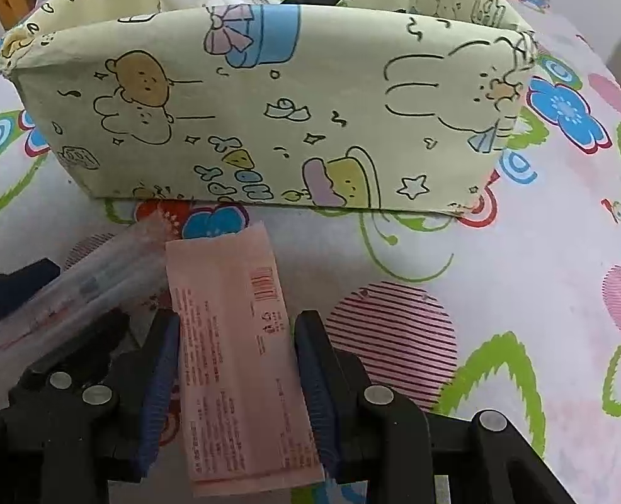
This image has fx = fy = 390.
Q: How much distance lies between the flat pink packet @ (240, 359) and the bin @ (271, 120), point to point?
A. 5 centimeters B. 8 centimeters
A: B
Q: Between the spot at (467, 359) and the spot at (367, 131), how far is it?
A. 6 centimeters B. 10 centimeters
A: B
Q: Is the spot at (467, 359) more in the foreground than the flat pink packet @ (240, 359)?
A. No B. Yes
A: A
Q: What distance is there between the spot at (31, 131) and the spot at (451, 131)?
A. 45 centimeters B. 26 centimeters
A: B
Q: Camera-to-spot at (497, 262) range?
A. 6 centimeters B. 17 centimeters C. 4 centimeters D. 10 centimeters
A: B
Q: Quick one: the bin @ (271, 120) nearer the lens than the spot at (465, 316)?
A. Yes B. No
A: A
Q: Quick sanity check: the spot at (31, 131) more than 40 centimeters out from the camera?
A. No B. Yes
A: A
Q: From this vantage point, how far off is the spot at (424, 436)?
A. 11 centimeters B. 7 centimeters
A: B
